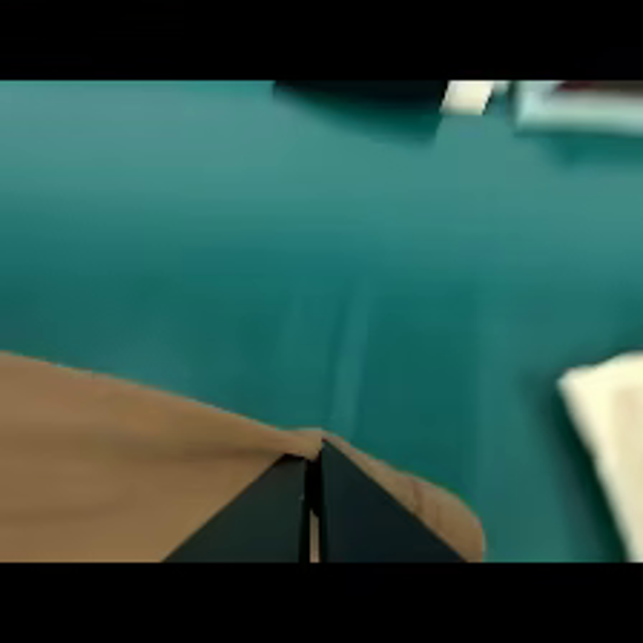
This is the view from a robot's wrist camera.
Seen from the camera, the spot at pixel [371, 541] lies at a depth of 11.0 centimetres.
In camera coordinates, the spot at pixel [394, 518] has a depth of 11.9 centimetres.
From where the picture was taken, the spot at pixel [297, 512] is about 12.6 centimetres away.
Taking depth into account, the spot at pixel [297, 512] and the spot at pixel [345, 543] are 1.6 centimetres apart.
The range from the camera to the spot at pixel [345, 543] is 11.2 centimetres.
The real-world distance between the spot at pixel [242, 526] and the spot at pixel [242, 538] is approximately 0.5 centimetres.
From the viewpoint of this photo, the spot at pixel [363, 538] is 11.1 centimetres away.
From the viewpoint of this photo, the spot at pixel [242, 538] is 11.2 centimetres away.
